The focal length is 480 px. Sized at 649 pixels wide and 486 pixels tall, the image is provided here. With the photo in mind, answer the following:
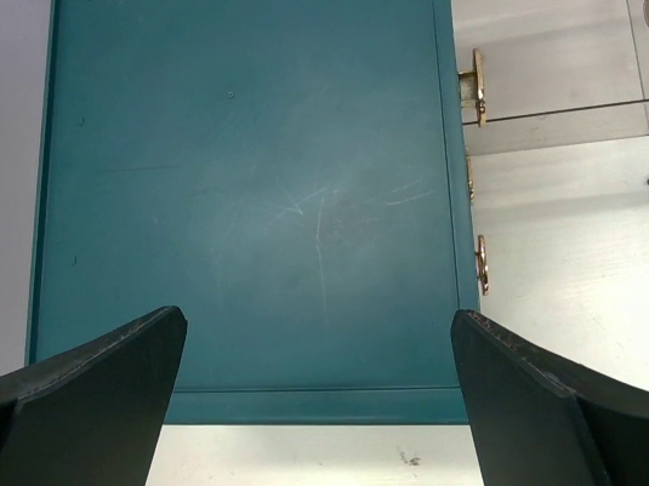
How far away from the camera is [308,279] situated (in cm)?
21.7

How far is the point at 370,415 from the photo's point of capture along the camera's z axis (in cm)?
19.4

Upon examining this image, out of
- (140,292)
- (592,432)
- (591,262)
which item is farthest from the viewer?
(591,262)

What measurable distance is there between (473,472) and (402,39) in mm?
343

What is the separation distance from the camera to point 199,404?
0.215m

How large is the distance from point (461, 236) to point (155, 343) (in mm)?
130

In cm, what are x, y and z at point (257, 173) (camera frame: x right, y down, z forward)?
(-3.3, -3.4, 23.7)

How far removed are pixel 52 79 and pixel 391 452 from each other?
37.8cm

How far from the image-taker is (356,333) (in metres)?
0.205

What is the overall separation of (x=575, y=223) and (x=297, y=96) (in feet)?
0.949

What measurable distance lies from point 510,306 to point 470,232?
23.6cm

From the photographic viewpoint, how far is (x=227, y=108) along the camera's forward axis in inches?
9.86

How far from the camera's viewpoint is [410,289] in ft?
0.666

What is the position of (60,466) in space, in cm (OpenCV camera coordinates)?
(-4.7, 4.0, 8.3)

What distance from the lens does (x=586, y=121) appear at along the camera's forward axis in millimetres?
304

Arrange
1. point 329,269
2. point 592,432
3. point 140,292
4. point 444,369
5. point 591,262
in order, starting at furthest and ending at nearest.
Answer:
1. point 591,262
2. point 140,292
3. point 329,269
4. point 444,369
5. point 592,432

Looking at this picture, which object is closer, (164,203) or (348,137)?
(348,137)

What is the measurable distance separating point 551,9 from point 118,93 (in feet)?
1.316

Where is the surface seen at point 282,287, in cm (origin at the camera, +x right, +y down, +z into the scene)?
(-2.0, 2.1, 22.0)

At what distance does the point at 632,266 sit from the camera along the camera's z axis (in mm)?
386

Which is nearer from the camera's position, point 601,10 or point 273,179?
point 273,179

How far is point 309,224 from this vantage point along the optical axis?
0.223 metres

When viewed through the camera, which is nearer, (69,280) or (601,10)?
(69,280)
